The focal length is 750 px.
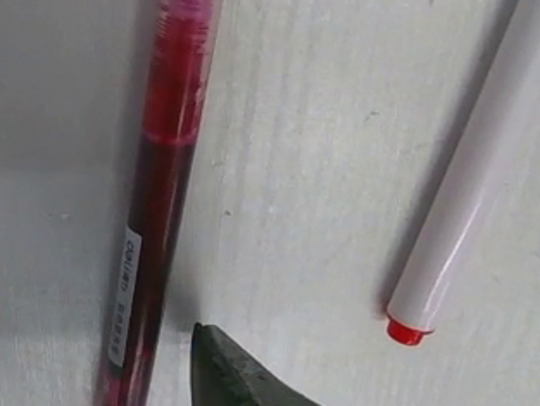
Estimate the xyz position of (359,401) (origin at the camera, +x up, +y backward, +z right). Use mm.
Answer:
(-45, -175, 19)

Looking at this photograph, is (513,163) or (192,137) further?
(513,163)

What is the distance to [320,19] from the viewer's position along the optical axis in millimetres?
130

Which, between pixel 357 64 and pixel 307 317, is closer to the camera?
pixel 357 64

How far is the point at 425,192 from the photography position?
0.15 m

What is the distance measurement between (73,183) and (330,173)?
47 mm

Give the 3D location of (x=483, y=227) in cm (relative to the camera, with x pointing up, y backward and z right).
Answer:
(-0.5, -16.0, 4.0)

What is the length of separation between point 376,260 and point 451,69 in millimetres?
39

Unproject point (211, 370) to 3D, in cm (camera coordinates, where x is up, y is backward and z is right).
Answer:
(-2.5, -11.3, -0.9)

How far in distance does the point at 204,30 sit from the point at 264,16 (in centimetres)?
1.1

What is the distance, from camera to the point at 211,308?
152 millimetres

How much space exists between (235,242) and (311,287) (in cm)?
2.0

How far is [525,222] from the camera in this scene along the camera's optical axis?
162 mm

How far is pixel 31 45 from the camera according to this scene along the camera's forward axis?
118mm

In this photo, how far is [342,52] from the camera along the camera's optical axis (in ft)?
0.44

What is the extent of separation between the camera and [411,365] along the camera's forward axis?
174mm

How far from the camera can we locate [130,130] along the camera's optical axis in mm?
130

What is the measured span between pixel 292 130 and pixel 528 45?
0.132ft

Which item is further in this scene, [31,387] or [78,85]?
[31,387]

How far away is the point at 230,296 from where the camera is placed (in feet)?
0.50

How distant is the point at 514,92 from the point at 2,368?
0.356 feet
